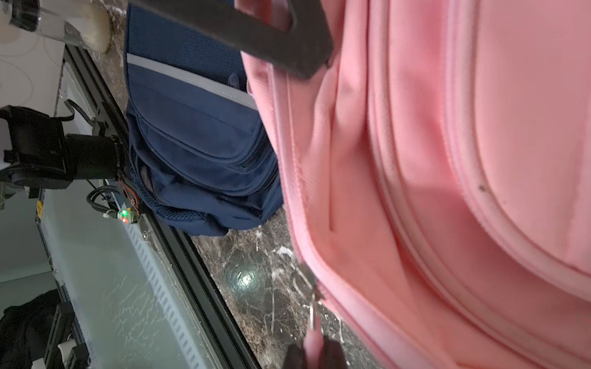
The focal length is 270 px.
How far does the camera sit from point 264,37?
0.278 ft

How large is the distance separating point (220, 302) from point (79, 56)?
532mm

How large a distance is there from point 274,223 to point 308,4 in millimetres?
214

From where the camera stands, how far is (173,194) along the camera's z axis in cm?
28.2

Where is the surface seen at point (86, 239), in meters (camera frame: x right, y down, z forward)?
(-0.435, 0.110, 0.596)

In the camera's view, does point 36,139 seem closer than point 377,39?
No

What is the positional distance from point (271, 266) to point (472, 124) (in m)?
0.237

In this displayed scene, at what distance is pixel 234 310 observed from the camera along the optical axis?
1.061ft

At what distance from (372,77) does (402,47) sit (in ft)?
0.043

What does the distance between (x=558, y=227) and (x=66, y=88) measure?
30.94 inches

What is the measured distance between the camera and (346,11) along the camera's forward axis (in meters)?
0.098

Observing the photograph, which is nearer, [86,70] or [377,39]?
[377,39]

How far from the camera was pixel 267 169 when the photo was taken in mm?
234

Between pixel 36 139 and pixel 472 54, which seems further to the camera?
pixel 36 139

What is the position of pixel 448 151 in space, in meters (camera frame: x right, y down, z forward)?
(0.051, -0.010, 0.089)

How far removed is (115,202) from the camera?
510 mm

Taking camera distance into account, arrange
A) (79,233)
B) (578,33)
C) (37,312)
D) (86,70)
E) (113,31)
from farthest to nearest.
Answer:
(37,312)
(79,233)
(86,70)
(113,31)
(578,33)

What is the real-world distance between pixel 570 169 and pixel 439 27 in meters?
0.055

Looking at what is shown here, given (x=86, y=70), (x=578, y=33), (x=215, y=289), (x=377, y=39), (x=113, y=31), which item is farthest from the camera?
(x=86, y=70)

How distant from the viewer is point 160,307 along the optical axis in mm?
422

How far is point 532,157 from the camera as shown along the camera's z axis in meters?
0.074

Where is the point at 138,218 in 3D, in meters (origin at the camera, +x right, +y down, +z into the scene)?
(-0.236, 0.050, 0.427)

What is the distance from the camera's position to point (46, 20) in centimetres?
42.7
